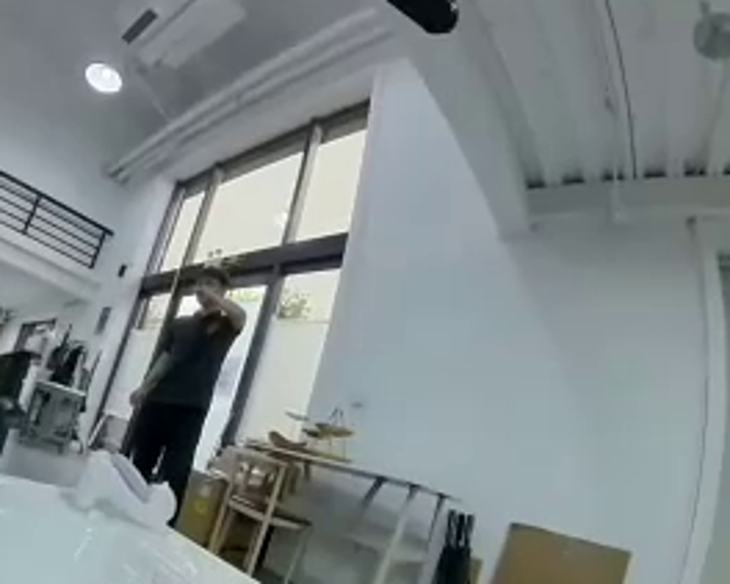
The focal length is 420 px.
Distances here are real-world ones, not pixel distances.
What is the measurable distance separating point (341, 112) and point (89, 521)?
5150mm

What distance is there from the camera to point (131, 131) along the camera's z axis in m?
6.017

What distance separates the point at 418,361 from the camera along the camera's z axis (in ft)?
9.180

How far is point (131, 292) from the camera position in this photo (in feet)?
16.921

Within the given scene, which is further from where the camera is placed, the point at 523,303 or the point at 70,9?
the point at 70,9

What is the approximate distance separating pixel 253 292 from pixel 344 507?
259.1 cm

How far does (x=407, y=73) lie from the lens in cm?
418.0

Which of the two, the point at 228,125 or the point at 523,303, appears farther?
the point at 228,125

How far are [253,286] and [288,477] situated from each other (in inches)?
96.61

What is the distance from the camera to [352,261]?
11.186 ft

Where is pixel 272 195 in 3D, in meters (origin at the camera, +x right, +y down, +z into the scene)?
(-0.995, -1.136, 4.895)

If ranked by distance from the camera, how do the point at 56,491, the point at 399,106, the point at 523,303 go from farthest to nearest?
the point at 399,106, the point at 523,303, the point at 56,491

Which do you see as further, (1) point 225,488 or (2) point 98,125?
(2) point 98,125

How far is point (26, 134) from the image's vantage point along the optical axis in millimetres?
4992

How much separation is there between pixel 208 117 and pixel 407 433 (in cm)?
469.4

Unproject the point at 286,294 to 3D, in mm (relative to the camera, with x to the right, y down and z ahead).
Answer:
(-727, 15, 4061)

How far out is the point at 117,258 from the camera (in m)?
5.610

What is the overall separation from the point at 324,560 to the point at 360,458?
67.6 cm

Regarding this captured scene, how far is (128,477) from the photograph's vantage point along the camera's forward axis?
1.526 ft

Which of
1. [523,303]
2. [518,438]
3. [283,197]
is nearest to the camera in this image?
[518,438]

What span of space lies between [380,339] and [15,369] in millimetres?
2697

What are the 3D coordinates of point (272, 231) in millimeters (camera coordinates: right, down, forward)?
(-952, -675, 4587)

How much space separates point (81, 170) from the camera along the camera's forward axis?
18.995 ft
